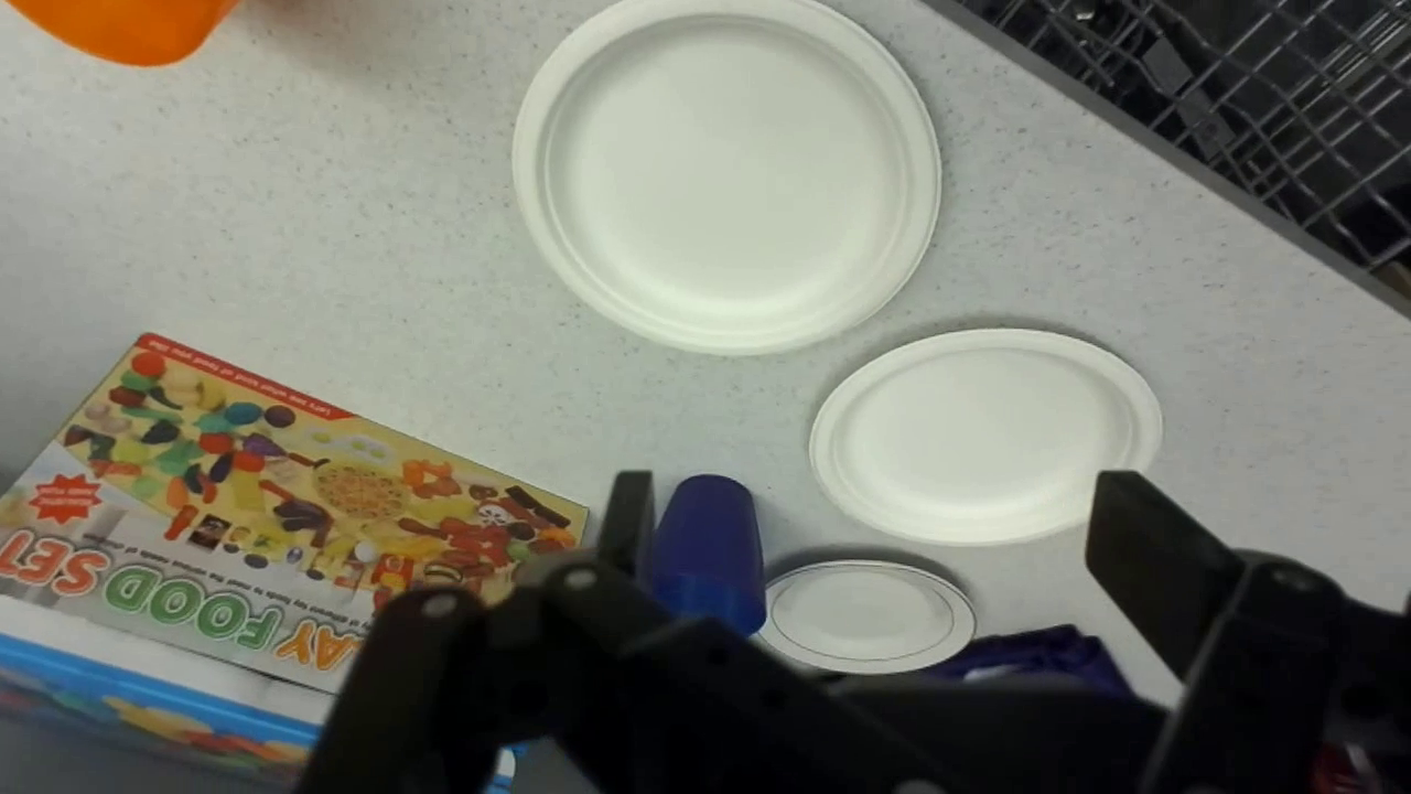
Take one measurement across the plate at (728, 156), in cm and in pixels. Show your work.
Actual size ≈ 18.6 cm
Opposite edges: (514, 176), (939, 176)
Apparent size = 939 − 514 = 425 px
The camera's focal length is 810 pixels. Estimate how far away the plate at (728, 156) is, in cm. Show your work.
Depth = focal length × actual size / apparent size = 810 × 18.6 / 425 = 35.4 cm
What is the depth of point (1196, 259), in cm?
35.4
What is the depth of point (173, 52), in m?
0.26
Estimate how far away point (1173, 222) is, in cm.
34.3
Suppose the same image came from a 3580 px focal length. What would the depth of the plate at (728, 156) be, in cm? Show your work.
Depth = focal length × actual size / apparent size = 3580 × 18.6 / 425 = 156.7 cm
